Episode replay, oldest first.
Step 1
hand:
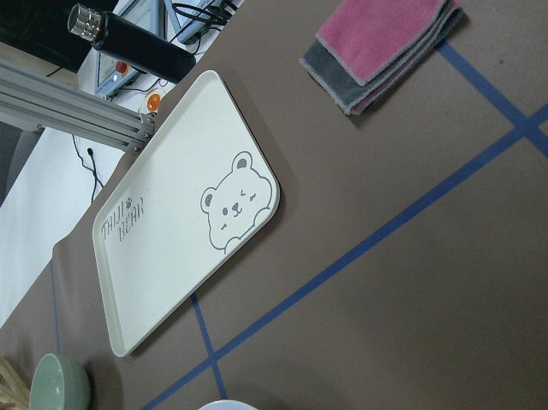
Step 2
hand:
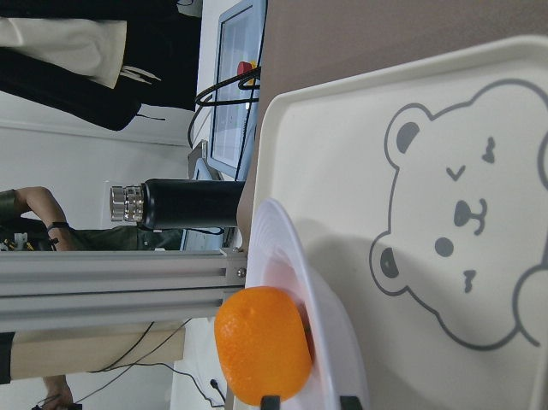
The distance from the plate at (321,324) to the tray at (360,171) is 109 mm.
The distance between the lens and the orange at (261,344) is 204 mm.
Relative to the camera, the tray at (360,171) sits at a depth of 247 mm.
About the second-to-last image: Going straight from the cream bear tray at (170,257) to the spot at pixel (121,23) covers 440 mm.
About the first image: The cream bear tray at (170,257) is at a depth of 551 mm.
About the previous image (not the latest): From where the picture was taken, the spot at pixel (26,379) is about 814 mm away.
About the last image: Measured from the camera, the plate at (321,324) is 174 mm away.
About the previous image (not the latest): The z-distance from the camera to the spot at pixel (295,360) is 384 mm.
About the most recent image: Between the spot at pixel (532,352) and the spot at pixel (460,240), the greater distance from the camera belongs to the spot at pixel (460,240).
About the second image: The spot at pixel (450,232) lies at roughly 184 mm from the camera.
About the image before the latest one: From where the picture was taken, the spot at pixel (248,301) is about 440 mm away.
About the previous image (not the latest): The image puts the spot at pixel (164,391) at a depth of 507 mm.
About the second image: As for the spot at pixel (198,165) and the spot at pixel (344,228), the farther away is the spot at pixel (198,165).
